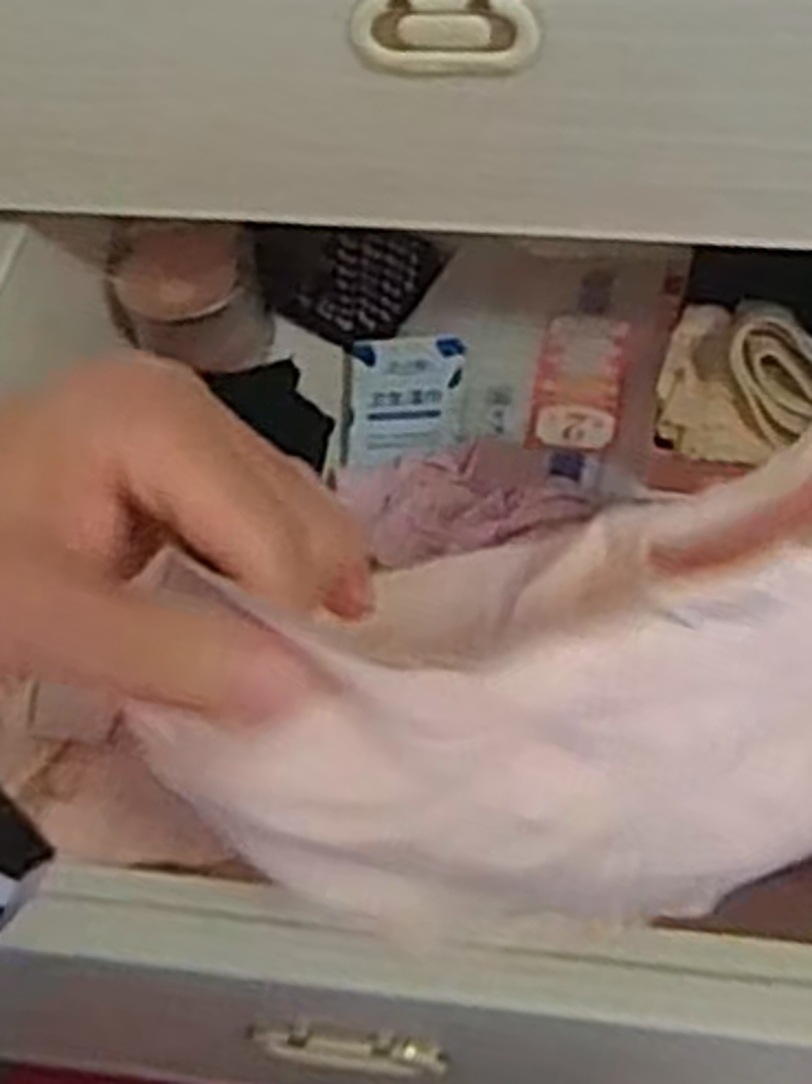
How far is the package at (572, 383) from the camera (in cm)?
78.5
